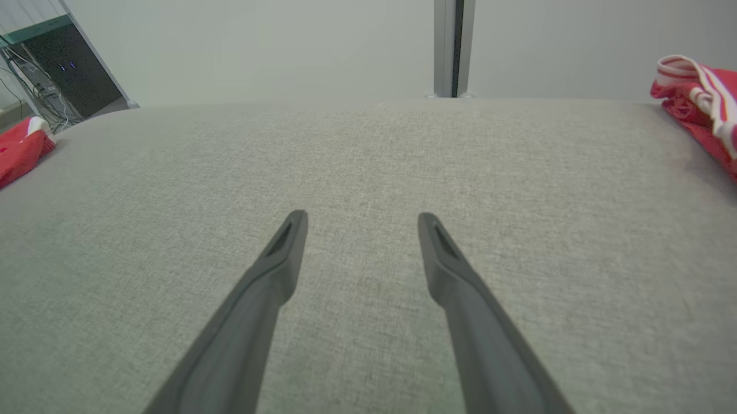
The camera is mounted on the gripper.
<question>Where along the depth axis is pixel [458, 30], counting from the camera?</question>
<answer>That's 0.483 metres.</answer>
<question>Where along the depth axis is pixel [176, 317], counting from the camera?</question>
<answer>That's 0.135 metres.</answer>
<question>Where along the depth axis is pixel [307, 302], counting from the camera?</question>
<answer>That's 0.130 metres.</answer>
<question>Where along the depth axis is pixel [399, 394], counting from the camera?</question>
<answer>That's 0.100 metres.</answer>
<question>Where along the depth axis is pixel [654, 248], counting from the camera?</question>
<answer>That's 0.125 metres.</answer>
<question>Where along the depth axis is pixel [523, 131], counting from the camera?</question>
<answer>That's 0.215 metres.</answer>
